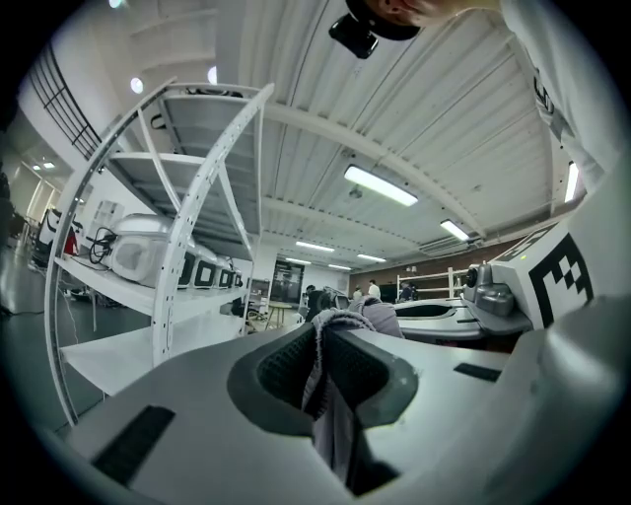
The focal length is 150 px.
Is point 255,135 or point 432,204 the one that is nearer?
point 255,135

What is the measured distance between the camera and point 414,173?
1693 mm

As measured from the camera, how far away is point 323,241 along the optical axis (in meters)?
4.979

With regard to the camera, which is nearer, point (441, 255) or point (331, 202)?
point (331, 202)

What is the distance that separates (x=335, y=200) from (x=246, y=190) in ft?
6.721

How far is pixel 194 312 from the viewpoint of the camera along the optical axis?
1.194ft

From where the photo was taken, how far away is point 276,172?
229.6 cm

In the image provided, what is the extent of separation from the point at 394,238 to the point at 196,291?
4.425 m

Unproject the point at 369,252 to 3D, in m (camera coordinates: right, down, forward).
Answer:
(1.840, 0.139, 4.950)

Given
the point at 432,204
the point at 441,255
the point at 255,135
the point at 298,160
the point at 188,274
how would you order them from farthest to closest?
the point at 441,255 > the point at 432,204 > the point at 298,160 > the point at 255,135 > the point at 188,274

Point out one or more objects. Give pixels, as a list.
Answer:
- grey fabric [333,415]

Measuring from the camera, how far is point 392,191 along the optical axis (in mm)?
1853

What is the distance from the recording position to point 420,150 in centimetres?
145.7

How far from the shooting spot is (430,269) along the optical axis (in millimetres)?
4113

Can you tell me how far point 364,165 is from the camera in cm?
192.2

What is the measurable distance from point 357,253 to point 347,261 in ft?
1.632

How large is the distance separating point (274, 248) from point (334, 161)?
13.235 ft

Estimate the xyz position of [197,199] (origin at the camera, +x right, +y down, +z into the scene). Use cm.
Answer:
(-28.7, -12.0, 29.5)
